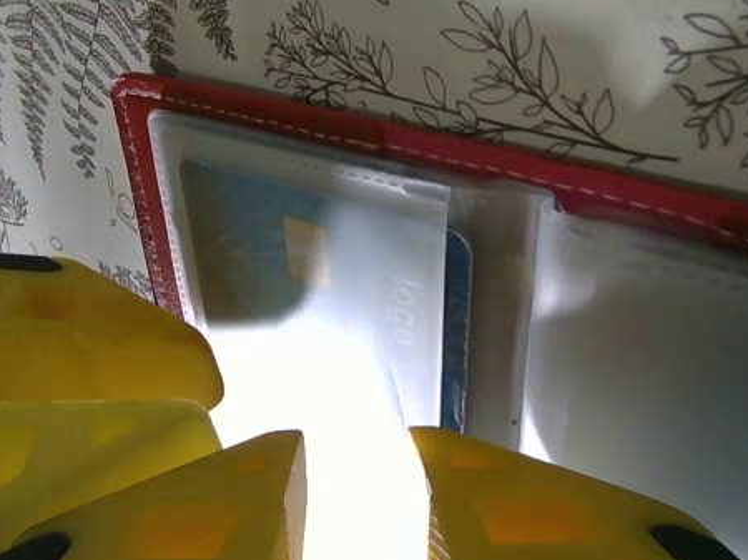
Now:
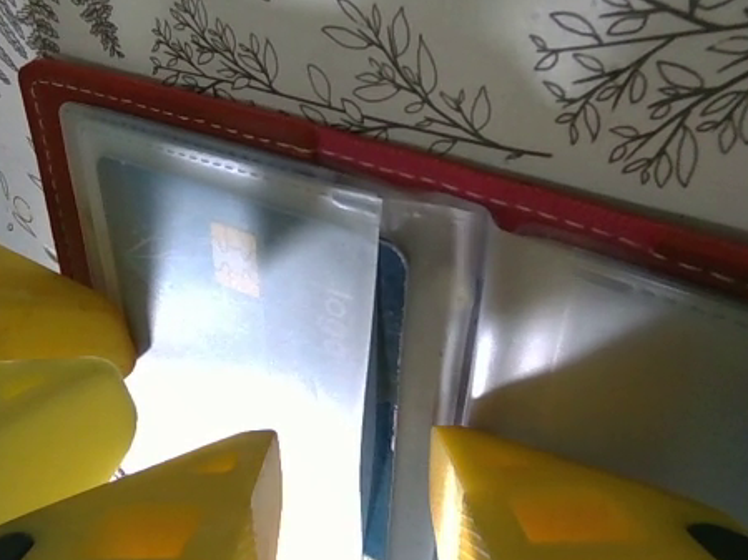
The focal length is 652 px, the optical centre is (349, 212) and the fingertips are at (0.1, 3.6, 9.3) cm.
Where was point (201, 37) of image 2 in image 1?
[317, 40]
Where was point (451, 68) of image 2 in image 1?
[574, 71]
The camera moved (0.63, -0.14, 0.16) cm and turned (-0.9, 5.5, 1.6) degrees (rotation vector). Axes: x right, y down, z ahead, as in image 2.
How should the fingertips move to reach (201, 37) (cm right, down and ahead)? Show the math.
Match in image 1: (317, 40)
Lens distortion: small
With the camera's turn undone = (317, 40) rotated by (0.9, -5.5, -1.6) degrees = (248, 29)
Parallax in x = 248 − 201 = 47 px
Pixels from centre = 248 − 349 = -101 px
Depth = (focal length × move right − pixels from centre × move ahead) / parallax = (652 × 0.63 − (-101) × 0.16) / 47 = (410.76 − (-16.16)) / 47 = 426.92 / 47 = 9.1 cm
Right of the camera = (x − centre x) × depth / focal length = (201 − 349) × 9.1 / 652 = -2.1 cm
Down from the camera = (y − centre y) × depth / focal length = (37 − 212) × 9.1 / 652 = -2.4 cm
Offset = (right, down, depth) − fingertips = (-2.1, -2.4, 9.1) − (0.1, 3.6, 9.3) = (-2.2, -6.0, -0.2) cm
Between the fingers? no
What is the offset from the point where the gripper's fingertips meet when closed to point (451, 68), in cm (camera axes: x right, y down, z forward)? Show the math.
Match in image 1: (574, 71)
Lens distortion: small
With the camera's turn undone = (574, 71) rotated by (0.9, -5.5, -1.6) degrees = (503, 59)
Parallax in x = 503 − 451 = 52 px
Pixels from centre = 503 − 349 = 154 px
Depth = (focal length × move right − pixels from centre × move ahead) / parallax = (652 × 0.63 − 154 × 0.16) / 52 = (410.76 − 24.64) / 52 = 386.12 / 52 = 7.4 cm
Right of the camera = (x − centre x) × depth / focal length = (451 − 349) × 7.4 / 652 = 1.2 cm
Down from the camera = (y − centre y) × depth / focal length = (68 − 212) × 7.4 / 652 = -1.6 cm
Offset = (right, down, depth) − fingertips = (1.2, -1.6, 7.4) − (0.1, 3.6, 9.3) = (1.1, -5.2, -1.9) cm
Between the fingers? no
